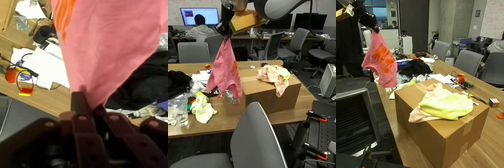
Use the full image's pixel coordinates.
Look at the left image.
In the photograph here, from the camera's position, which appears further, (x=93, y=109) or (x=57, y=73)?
(x=57, y=73)

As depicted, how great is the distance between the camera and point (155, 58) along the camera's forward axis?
2.937 feet

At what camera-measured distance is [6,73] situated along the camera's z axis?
1214 millimetres

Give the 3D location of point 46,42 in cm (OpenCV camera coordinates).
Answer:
(-15.9, -17.6, 98.5)

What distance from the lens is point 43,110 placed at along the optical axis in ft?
5.28

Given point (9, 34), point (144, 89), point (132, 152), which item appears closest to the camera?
point (132, 152)

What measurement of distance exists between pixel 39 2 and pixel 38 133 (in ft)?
2.69

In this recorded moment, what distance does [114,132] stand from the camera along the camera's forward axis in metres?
0.12

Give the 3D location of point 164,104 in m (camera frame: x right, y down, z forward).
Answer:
(0.342, 0.089, 1.123)

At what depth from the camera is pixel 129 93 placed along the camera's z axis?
3.112 ft

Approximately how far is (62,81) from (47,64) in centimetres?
15.5

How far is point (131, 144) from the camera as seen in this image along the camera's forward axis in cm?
10.3

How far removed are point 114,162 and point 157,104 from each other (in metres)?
1.08

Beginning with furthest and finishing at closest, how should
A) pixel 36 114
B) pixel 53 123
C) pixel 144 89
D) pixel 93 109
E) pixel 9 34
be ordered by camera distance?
1. pixel 36 114
2. pixel 9 34
3. pixel 144 89
4. pixel 93 109
5. pixel 53 123

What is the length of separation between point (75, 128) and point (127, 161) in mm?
28

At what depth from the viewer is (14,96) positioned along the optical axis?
1.47 m

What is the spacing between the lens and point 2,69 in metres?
1.23

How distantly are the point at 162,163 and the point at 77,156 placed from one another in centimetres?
3.0

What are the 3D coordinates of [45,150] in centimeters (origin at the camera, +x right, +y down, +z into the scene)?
(-1.9, 3.3, 11.8)

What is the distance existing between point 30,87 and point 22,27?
48.9 cm

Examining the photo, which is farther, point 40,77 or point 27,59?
point 40,77

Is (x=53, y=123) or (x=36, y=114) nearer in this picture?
(x=53, y=123)

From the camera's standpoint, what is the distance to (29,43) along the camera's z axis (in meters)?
1.05
